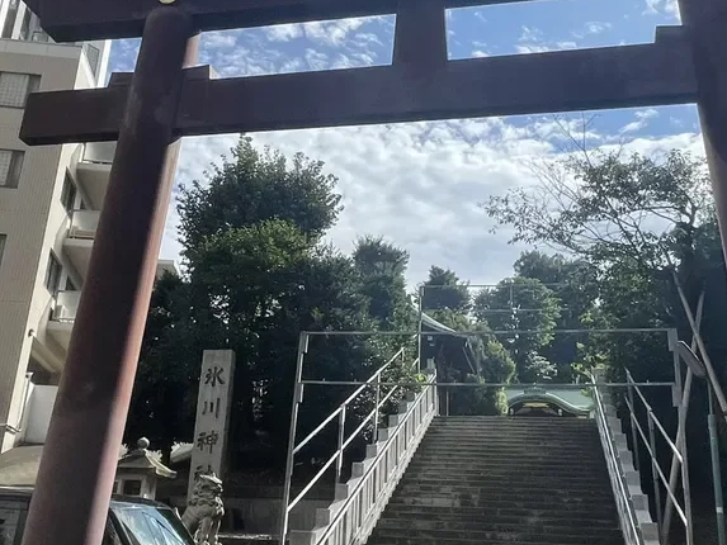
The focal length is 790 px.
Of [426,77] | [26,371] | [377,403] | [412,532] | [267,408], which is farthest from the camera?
[26,371]

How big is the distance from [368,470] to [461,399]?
12199 millimetres

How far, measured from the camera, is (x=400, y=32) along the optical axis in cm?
536

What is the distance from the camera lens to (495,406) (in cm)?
2563

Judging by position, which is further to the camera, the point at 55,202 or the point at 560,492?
the point at 55,202

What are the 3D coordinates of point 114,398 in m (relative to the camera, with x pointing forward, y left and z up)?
(4.77, 1.50, -0.76)

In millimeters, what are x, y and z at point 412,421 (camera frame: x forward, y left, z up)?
(16986, -1034, -3129)

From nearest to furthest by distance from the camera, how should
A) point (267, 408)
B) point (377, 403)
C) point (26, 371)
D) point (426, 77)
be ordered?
point (426, 77) < point (377, 403) < point (267, 408) < point (26, 371)

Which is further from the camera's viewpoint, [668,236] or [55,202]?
[55,202]

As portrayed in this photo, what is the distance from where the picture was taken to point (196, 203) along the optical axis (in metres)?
24.8

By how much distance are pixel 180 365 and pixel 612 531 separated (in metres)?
10.2

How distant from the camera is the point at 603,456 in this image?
15.6m

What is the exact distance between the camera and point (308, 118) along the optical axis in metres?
5.26

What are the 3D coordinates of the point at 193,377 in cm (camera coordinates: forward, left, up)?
(1830, 394, -240)

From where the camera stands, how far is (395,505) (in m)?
14.1

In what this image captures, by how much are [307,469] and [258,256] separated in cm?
502

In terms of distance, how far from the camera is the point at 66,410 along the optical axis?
15.5 ft

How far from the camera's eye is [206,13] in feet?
18.4

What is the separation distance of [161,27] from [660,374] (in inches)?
576

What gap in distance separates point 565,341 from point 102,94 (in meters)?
37.3

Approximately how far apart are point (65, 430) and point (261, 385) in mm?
13983

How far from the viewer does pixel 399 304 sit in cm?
2033

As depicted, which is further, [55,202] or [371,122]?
[55,202]
